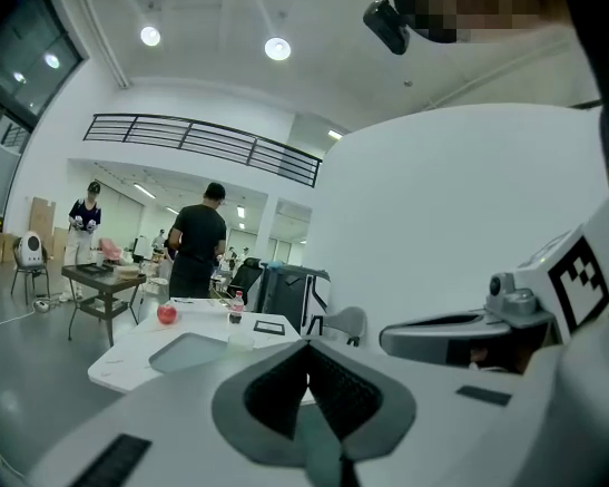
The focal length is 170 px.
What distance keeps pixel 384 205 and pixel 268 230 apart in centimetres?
219.0

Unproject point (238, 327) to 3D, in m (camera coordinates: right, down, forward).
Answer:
(-0.314, 0.393, 0.713)

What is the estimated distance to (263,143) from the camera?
342.3 centimetres

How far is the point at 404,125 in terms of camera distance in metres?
1.472

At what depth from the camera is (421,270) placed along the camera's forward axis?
3.430 ft

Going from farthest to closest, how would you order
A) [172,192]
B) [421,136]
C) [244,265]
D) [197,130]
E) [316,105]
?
[172,192] → [316,105] → [197,130] → [244,265] → [421,136]

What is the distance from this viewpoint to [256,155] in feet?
11.051

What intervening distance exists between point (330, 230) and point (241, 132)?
9.685 ft

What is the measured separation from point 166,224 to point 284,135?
557.6cm

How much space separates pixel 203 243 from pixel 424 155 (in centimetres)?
208.4

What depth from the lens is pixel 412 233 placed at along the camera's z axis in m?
1.197

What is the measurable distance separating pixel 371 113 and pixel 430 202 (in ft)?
12.847

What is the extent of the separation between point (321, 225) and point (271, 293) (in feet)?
4.998

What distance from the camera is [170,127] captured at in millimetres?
2833

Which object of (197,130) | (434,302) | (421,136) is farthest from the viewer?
(197,130)

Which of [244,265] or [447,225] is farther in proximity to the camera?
[244,265]

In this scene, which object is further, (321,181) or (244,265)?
(321,181)

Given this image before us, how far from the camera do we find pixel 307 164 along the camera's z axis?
12.031ft

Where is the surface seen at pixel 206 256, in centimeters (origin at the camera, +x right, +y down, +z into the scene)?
(-89.6, 11.1, 141.6)

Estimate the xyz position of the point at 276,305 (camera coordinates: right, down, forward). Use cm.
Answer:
(-28.3, 63.0, 161.9)

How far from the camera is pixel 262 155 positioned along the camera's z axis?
10.976 ft

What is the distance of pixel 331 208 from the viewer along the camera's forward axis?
8.668 ft

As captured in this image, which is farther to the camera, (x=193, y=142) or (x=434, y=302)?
(x=193, y=142)
